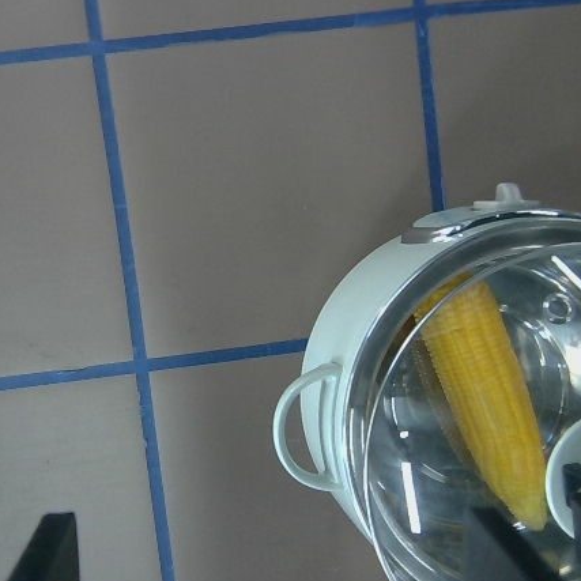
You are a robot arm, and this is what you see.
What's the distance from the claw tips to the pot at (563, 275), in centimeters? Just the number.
34.9
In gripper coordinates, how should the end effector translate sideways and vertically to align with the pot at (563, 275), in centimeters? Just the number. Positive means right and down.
[22.1, -4.5]
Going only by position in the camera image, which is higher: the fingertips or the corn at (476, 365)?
The corn at (476, 365).
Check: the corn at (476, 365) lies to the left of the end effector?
No.
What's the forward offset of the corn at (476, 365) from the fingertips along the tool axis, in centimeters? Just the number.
23.3
